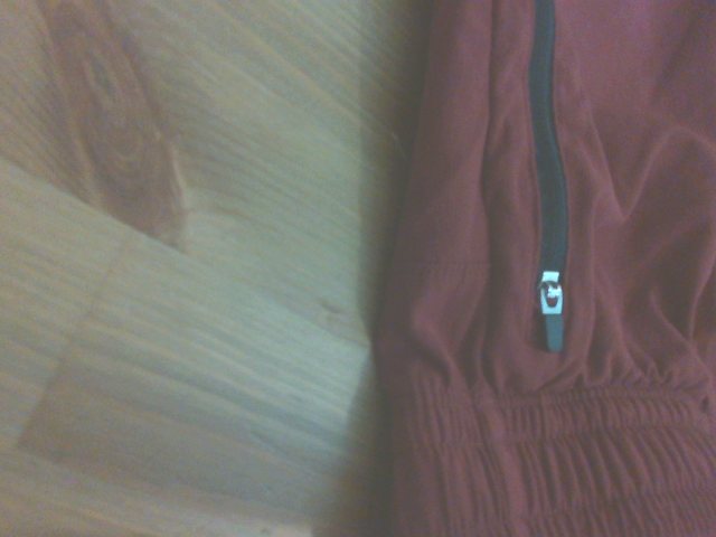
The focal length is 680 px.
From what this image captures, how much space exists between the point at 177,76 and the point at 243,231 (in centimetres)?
3.7

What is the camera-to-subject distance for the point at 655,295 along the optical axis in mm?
216

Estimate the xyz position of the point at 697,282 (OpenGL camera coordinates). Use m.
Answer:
(0.108, -0.002, -0.215)

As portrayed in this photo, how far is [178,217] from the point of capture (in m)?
0.148

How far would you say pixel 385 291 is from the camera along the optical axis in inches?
6.88

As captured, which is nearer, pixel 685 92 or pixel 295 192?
pixel 295 192

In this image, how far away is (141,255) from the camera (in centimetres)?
14.3

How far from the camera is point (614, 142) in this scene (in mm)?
216

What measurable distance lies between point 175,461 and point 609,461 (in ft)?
0.379

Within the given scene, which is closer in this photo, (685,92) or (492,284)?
(492,284)

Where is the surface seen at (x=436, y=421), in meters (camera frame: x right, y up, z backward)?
(0.020, -0.036, -0.167)

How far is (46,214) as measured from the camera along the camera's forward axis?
13.3 cm

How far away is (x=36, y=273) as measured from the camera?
131mm

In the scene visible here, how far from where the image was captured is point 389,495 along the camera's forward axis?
0.171 metres

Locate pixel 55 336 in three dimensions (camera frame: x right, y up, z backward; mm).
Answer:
(-58, -12, -132)

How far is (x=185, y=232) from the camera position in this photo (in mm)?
148

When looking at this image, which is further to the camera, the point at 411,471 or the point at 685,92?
the point at 685,92

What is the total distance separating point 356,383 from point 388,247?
1.44 inches

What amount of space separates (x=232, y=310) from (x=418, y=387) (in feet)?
0.163

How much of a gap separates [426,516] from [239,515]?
4.3 centimetres

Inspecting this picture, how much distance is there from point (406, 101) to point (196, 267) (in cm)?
7.7
